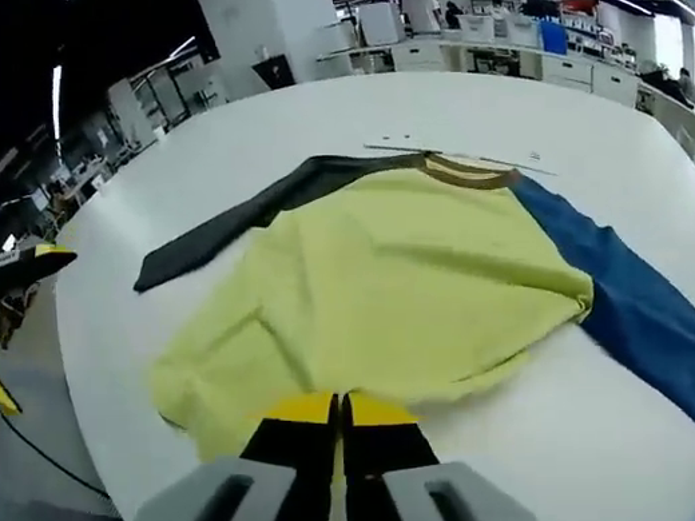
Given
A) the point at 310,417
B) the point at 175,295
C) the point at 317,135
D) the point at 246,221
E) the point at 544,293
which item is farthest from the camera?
the point at 317,135

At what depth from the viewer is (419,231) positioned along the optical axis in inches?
9.93

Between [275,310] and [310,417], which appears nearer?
[310,417]

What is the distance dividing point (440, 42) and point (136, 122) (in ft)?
19.631

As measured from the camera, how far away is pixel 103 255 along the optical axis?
441 millimetres

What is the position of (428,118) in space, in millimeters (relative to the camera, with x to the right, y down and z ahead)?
(151, -261, 456)

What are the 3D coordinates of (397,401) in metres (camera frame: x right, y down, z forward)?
(0.032, 0.087, 0.157)

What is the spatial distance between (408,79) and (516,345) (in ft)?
2.684

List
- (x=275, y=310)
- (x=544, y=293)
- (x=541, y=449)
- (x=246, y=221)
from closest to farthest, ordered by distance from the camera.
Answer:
(x=541, y=449)
(x=544, y=293)
(x=275, y=310)
(x=246, y=221)

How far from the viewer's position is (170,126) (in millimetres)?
4813

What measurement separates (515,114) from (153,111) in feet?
22.135

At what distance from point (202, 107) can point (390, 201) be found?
679.8cm

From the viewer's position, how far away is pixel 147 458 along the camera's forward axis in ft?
0.496

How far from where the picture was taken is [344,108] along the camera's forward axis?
0.596m

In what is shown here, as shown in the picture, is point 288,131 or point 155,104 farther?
point 155,104

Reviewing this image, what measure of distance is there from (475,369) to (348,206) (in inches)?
8.34

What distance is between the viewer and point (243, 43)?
2070mm

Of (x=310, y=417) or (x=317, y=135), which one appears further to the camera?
(x=317, y=135)

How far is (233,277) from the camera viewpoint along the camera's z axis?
277 millimetres

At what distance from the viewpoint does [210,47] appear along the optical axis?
86.99 inches

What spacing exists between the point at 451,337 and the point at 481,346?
2.3 centimetres

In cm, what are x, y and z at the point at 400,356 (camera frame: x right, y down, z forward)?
(3.6, 6.4, 18.0)

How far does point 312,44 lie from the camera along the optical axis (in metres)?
2.168
